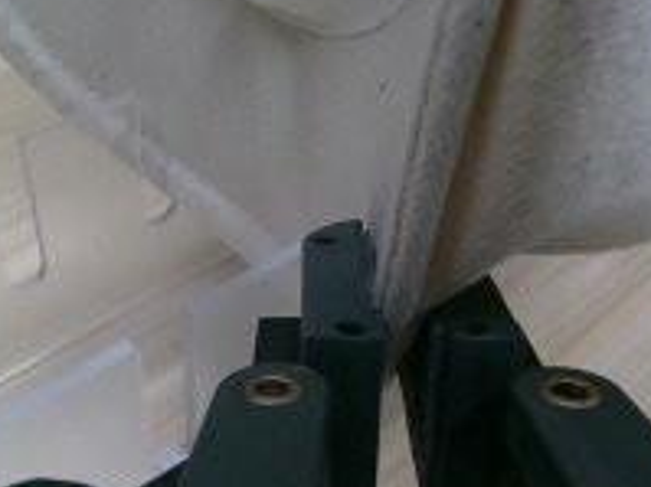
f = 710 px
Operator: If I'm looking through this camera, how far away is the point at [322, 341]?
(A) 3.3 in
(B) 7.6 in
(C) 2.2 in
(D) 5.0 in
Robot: (A)
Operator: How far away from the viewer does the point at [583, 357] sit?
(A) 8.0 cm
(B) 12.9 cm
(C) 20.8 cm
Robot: (C)
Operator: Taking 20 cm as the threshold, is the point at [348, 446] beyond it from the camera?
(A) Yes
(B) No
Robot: (B)
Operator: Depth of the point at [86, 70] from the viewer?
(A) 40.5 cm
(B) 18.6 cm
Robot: (B)
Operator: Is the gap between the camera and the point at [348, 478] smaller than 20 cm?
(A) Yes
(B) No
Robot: (A)
